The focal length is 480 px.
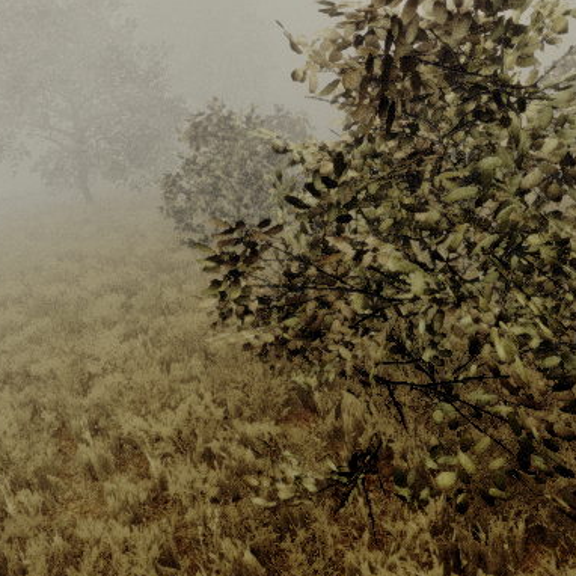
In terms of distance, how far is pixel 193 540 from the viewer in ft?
12.6

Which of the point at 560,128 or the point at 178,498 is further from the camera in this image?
the point at 178,498

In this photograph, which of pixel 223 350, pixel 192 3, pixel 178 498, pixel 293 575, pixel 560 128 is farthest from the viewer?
pixel 192 3

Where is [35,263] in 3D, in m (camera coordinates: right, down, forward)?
(-7.44, -0.77, 13.87)

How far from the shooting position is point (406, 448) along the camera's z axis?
14.2 ft

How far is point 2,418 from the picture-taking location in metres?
5.02

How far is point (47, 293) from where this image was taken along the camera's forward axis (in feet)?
30.9

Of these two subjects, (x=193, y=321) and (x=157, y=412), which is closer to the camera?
(x=157, y=412)

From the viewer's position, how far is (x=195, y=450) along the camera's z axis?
4747 millimetres

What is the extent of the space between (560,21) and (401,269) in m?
1.55

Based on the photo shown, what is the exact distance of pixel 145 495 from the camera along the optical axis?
13.5 feet

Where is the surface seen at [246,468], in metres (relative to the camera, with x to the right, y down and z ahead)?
(-0.38, 1.56, 4.44)

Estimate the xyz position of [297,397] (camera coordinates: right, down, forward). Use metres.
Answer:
(0.09, 1.14, 5.31)

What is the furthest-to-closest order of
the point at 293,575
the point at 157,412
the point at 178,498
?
the point at 157,412
the point at 178,498
the point at 293,575

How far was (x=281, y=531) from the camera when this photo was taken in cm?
386

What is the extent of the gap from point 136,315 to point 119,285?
1838 millimetres

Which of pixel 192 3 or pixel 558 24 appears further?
pixel 192 3

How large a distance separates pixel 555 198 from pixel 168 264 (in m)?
8.97

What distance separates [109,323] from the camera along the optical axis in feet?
25.9

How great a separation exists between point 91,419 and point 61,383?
3.13 ft

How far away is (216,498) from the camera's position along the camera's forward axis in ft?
14.4
